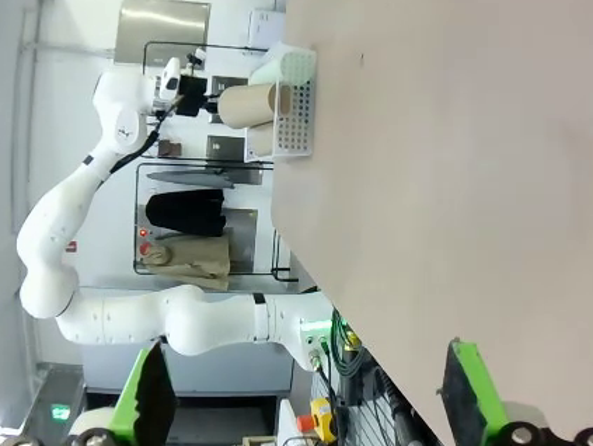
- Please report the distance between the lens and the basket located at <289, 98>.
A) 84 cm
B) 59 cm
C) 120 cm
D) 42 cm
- A)
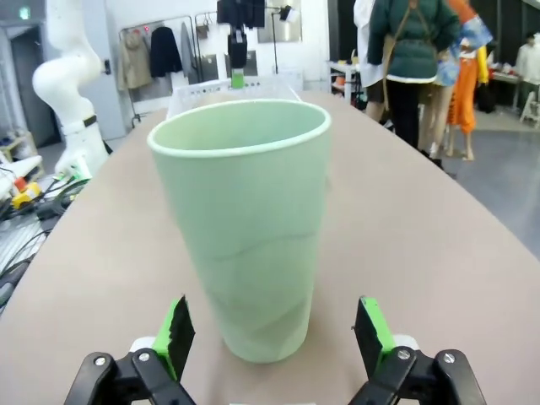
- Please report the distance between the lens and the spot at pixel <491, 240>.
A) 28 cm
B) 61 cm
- A)
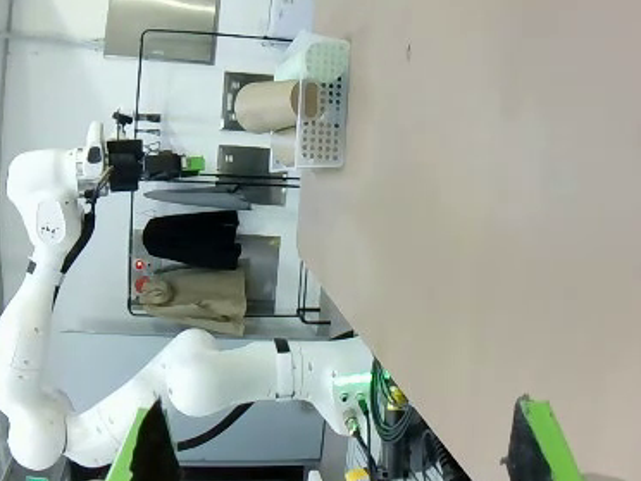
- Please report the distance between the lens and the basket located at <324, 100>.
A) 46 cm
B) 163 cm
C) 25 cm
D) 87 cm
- D)
